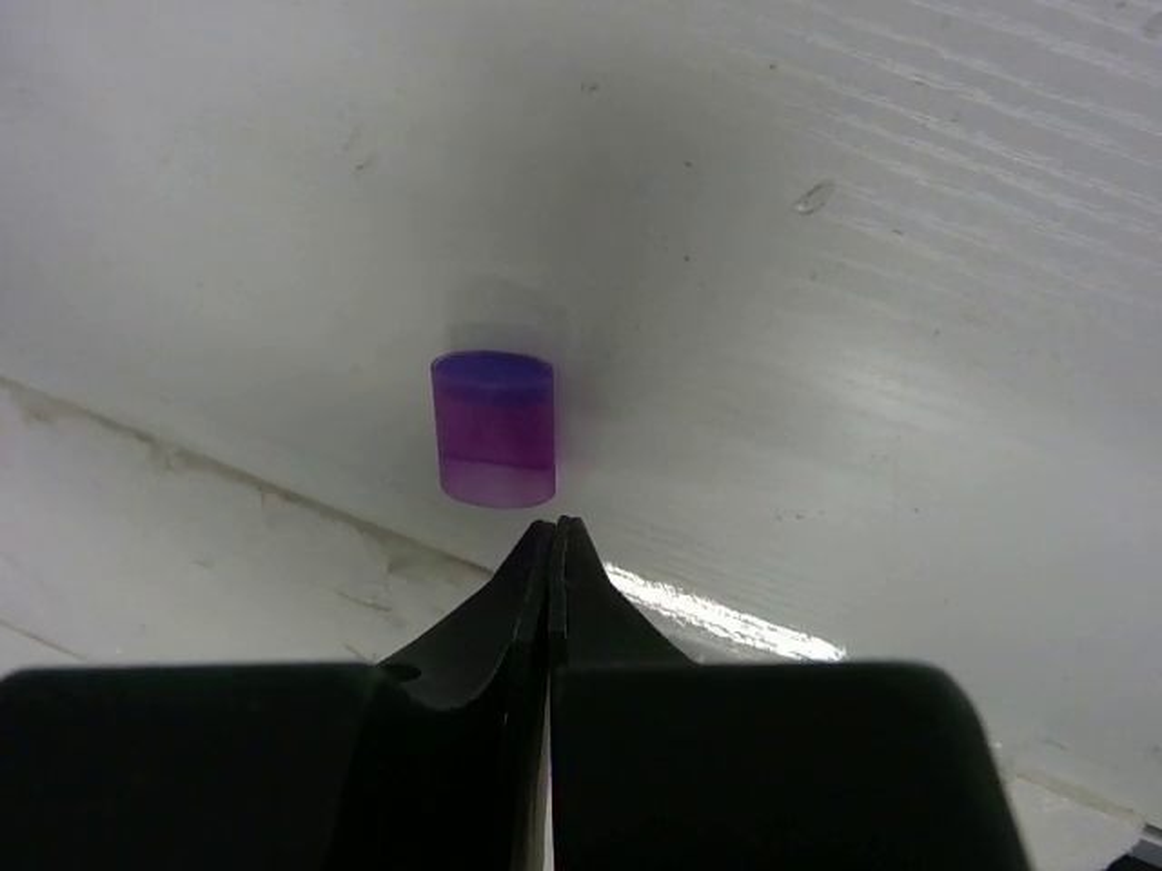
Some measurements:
For this image, determine the depth of the purple cap at pixel <494, 394>.
a) 22.4 cm
b) 52.3 cm
c) 34.2 cm
d) 14.6 cm
Answer:
d)
Determine the physical width of the purple cap at pixel <494, 394>.
a) 1.2 cm
b) 0.6 cm
c) 0.3 cm
d) 2.5 cm
Answer:
d)
